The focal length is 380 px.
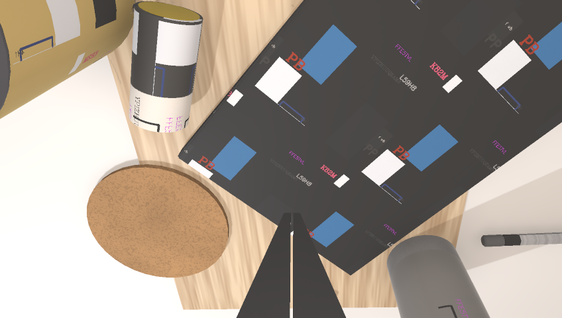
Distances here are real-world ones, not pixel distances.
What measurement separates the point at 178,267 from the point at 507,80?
25.7 cm

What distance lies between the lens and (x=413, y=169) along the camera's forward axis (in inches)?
9.29

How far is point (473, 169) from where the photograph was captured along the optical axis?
0.769 ft

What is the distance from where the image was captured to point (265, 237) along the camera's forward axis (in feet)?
0.929

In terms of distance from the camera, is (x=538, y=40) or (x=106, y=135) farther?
(x=106, y=135)

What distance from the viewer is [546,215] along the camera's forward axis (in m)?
0.264

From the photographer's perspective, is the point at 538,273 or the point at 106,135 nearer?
the point at 106,135

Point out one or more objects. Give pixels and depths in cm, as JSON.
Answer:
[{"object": "battery", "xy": [163, 65], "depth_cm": 18.7}, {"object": "coaster", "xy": [158, 220], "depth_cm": 27.4}, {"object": "book", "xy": [382, 114], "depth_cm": 21.8}]

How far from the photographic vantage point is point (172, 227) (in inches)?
10.90

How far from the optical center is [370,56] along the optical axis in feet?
0.664

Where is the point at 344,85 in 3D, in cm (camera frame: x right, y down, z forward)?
(3.5, -4.1, 21.1)

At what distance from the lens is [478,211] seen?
0.868ft

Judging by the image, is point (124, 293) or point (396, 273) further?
point (124, 293)

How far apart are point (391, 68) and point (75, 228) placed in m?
0.253

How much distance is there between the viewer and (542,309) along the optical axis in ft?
1.020

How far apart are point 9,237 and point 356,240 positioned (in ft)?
0.875

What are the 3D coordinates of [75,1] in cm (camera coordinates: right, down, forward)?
(-7.9, -6.0, 14.5)

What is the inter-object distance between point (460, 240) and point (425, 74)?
5.47 inches
